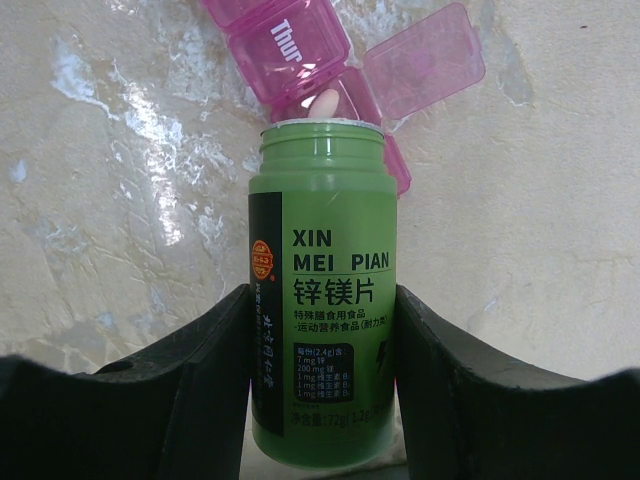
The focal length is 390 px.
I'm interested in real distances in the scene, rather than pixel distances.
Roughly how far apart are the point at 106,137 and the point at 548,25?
0.197m

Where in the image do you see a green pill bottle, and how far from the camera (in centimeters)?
(320, 290), 11.0 centimeters

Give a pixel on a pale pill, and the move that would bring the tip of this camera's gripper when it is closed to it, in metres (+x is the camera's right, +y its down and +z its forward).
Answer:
(325, 100), offset (0.000, -0.076, 0.007)

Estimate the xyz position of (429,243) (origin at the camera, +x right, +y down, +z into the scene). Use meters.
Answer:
(0.052, -0.001, 0.201)

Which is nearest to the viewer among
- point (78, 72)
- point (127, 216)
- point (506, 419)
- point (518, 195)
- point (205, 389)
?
point (506, 419)

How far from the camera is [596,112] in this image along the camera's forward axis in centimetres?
18.9

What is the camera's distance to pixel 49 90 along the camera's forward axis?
0.155 metres

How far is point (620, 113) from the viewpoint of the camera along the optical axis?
0.191 metres

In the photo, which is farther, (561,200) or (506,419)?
(561,200)

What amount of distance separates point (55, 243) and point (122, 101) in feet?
0.235

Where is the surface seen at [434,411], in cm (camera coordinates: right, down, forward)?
(2.4, 3.7, 8.7)

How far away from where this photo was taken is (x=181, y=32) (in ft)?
0.505

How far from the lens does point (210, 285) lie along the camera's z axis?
192 millimetres

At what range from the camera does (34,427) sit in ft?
0.130

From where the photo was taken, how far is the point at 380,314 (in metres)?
0.118

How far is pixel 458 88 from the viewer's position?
14.4cm

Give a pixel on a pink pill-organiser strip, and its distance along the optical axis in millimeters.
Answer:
[300, 40], 141 millimeters

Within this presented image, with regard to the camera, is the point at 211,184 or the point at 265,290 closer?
the point at 265,290

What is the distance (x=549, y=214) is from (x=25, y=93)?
9.65 inches

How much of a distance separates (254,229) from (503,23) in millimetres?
143
